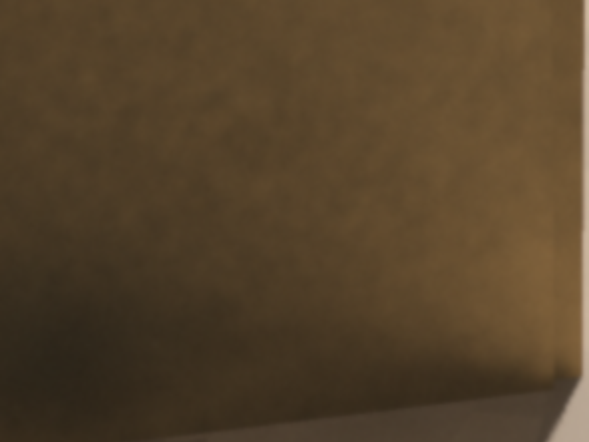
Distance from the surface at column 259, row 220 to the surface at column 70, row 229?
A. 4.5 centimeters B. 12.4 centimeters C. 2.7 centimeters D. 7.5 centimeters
A
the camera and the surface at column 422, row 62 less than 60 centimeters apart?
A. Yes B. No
A
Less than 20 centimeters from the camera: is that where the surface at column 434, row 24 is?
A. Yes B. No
B
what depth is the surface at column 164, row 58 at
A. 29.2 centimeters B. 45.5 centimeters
B
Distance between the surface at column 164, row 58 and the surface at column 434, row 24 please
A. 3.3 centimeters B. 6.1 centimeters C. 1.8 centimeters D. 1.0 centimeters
B
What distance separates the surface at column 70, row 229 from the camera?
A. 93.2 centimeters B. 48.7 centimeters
B
